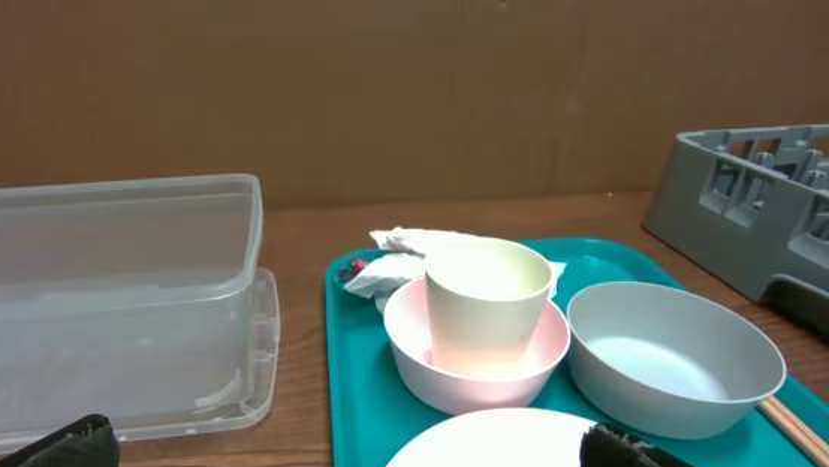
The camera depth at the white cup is 325 millimetres.
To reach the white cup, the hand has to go right.
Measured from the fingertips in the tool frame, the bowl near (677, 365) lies 231 millimetres to the right, 139 millimetres down and 208 millimetres forward.
